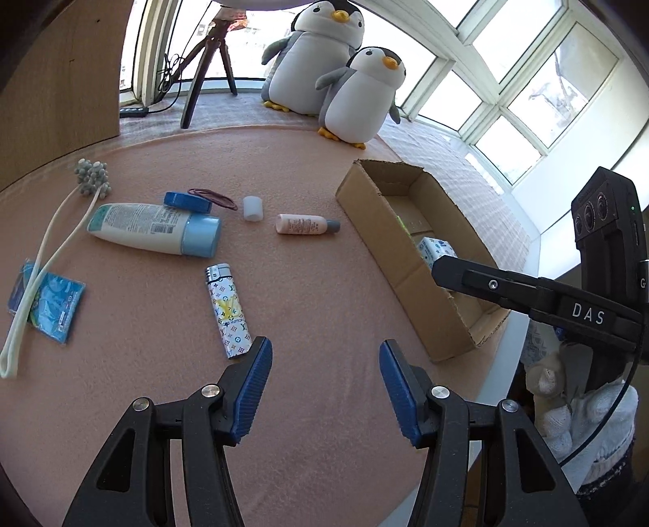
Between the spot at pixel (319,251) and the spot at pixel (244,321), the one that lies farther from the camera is the spot at pixel (319,251).
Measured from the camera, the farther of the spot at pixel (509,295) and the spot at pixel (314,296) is the spot at pixel (314,296).
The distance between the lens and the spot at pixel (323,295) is 244 mm.
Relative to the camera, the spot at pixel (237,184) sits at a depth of 274 mm.
